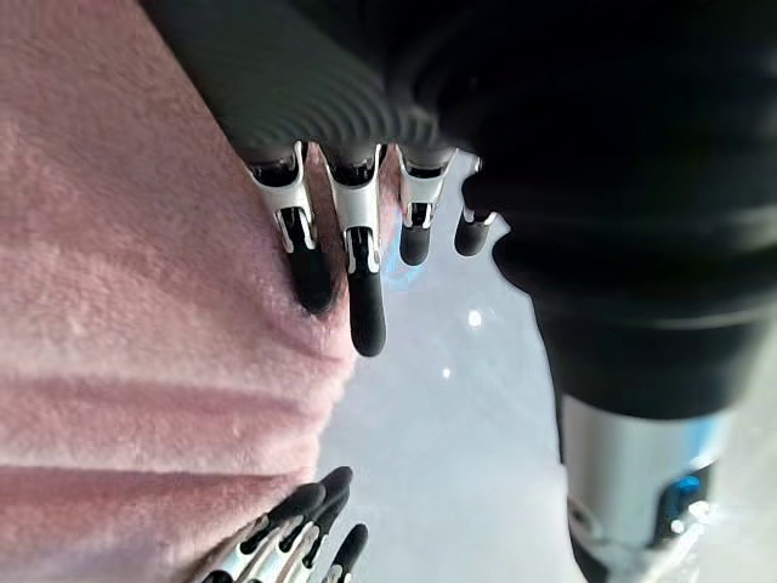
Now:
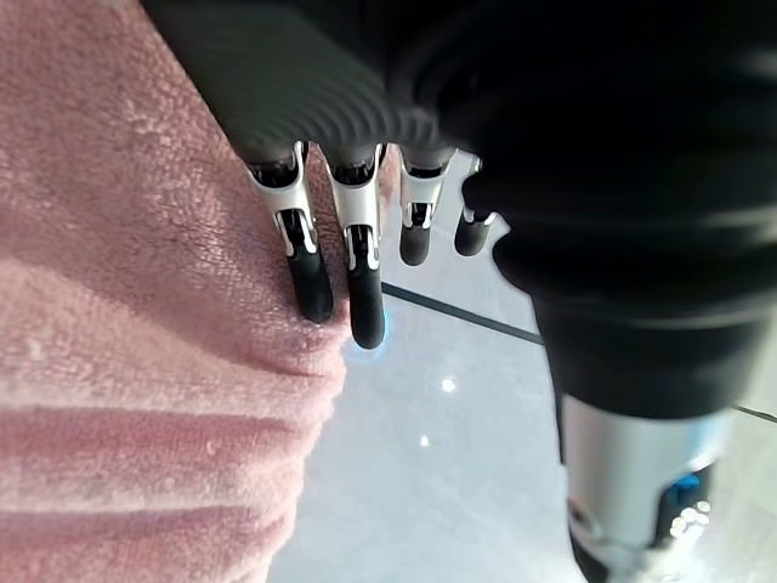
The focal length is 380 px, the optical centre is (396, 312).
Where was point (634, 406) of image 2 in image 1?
on the gripper
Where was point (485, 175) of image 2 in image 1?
on the gripper
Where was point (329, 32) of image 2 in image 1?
on the gripper
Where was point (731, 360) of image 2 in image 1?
on the gripper
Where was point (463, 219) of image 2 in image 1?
on the gripper
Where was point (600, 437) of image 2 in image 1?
on the gripper
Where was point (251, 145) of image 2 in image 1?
on the gripper
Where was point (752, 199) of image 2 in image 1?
on the gripper
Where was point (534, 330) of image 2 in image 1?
hidden
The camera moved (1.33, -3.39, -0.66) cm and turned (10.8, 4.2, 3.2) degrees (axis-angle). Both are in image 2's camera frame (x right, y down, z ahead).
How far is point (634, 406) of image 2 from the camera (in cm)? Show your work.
Match in image 1: it moves with the camera, so can't triangulate
Estimated depth: about 7.6 cm
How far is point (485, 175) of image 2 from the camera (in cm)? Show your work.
Match in image 1: it moves with the camera, so can't triangulate
Estimated depth: about 6.4 cm
